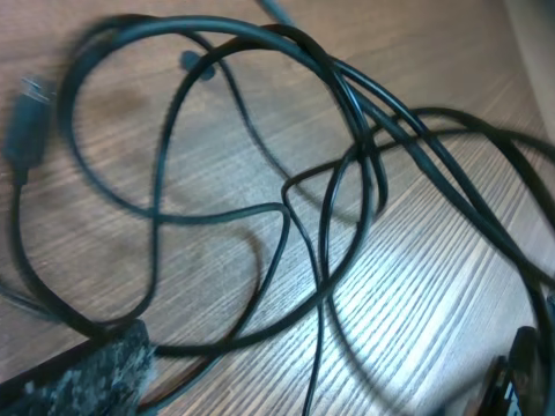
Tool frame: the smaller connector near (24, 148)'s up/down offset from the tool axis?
2.8 cm up
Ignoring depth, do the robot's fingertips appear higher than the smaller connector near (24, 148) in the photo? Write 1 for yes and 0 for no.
0
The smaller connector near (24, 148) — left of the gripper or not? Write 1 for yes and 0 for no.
1
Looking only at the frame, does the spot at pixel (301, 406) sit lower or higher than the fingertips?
lower
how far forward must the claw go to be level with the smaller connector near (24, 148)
7.6 cm
